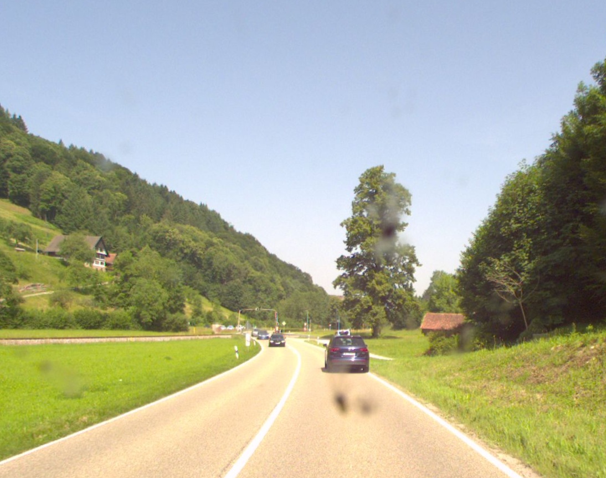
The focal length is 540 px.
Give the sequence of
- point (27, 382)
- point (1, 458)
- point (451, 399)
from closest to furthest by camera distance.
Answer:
point (1, 458)
point (451, 399)
point (27, 382)

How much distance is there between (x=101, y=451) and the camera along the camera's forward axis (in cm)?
730

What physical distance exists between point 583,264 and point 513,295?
3.61 metres

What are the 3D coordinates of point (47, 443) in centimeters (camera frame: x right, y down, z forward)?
(-377, 303, 799)

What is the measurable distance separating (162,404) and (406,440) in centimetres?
712

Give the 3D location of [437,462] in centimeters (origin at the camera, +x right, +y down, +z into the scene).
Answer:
(163, 265, 602)

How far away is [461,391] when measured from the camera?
1202 centimetres

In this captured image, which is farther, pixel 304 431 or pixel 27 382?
pixel 27 382

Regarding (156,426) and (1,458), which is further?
(156,426)

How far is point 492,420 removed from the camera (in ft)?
27.2

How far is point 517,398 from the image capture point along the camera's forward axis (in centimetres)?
996

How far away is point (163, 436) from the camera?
8.19m

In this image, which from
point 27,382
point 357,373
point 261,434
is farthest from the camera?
point 27,382

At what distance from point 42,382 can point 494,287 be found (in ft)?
73.7

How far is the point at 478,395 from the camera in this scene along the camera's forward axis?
11.0 meters

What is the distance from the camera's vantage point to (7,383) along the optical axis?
76.0 ft

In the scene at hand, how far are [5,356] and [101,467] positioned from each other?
42.9 meters

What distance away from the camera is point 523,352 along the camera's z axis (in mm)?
14307

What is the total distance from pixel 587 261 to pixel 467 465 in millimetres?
22355

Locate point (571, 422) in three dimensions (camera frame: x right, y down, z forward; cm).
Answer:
(399, 265, 727)

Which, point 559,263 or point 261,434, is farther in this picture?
point 559,263

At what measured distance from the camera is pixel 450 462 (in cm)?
608

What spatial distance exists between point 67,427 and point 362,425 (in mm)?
5118
